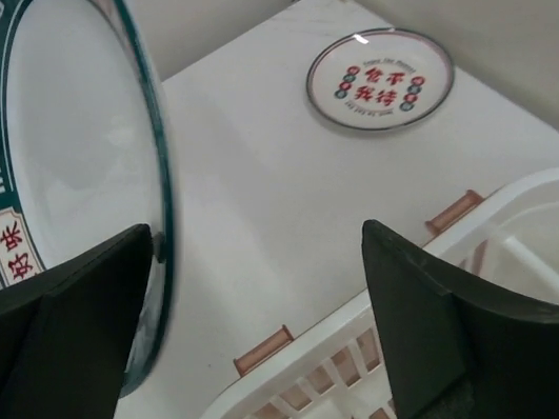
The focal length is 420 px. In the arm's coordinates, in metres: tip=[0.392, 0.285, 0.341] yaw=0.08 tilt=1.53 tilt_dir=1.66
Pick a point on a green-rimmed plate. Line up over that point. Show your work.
Green-rimmed plate: at (57, 79)
Spot straight below the gripper: (312, 345)
Error right in the picture: about -0.093 m
Error up in the picture: about 0.080 m
Picture right, in the arm's axes = (cos(yaw), sin(yaw)) = (cos(0.08), sin(0.08)) = (0.997, 0.080)
Picture up, in the arm's axes = (-sin(yaw), cos(yaw)) = (-0.080, 0.997)
Move = error right * picture right + error up * picture up = -0.093 * (0.997, 0.080) + 0.080 * (-0.080, 0.997) = (-0.099, 0.072) m
New position = tip + move = (0.392, 0.285) + (-0.099, 0.072) = (0.293, 0.357) m
Distance to move = sqrt((-0.099)^2 + 0.072^2) = 0.122 m
Lined up already (within 0.02 m)? 0.122 >= 0.02, so no
